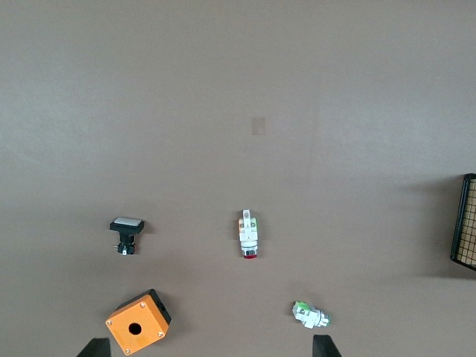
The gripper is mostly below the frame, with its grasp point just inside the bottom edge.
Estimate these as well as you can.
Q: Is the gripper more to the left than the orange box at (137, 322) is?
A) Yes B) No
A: B
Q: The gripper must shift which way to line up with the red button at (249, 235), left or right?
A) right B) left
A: A
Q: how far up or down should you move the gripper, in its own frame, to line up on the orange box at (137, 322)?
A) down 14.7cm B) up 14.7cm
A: A
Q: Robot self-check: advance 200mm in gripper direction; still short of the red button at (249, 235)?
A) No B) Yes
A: B
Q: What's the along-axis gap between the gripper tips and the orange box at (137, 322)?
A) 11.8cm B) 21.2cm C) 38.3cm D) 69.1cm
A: C
